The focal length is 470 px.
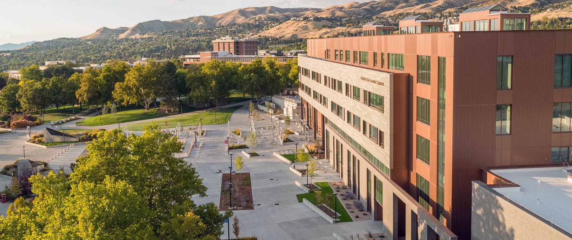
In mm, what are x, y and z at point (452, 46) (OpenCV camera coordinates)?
(8143, -3583, 23078)

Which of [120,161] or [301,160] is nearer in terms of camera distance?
[120,161]

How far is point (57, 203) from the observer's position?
70.4 feet

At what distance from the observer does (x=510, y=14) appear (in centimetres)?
2805

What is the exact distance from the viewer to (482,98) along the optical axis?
77.3ft

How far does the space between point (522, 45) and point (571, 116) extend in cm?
485

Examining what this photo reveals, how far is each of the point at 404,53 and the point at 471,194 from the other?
388 inches

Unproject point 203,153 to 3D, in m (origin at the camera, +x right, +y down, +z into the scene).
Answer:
(-10.23, 4.20, 58.88)

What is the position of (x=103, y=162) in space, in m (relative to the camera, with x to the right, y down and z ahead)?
(-10.23, 2.41, 26.52)

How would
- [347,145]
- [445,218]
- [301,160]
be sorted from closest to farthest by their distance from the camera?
[445,218] → [347,145] → [301,160]

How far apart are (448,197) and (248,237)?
45.4 ft

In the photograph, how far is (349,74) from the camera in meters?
38.0

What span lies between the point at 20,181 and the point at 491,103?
3955 cm

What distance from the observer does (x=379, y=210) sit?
112 feet

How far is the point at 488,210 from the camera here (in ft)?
67.2

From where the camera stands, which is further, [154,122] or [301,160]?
[301,160]

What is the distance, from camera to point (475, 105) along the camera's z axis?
23.5 metres

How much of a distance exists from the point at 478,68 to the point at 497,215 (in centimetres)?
751

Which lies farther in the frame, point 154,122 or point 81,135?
point 81,135

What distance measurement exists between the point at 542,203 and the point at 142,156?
819 inches

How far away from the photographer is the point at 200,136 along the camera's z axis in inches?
2756

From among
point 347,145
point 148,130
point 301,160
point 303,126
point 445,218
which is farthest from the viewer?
point 303,126

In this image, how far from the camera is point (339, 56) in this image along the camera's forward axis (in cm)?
4725
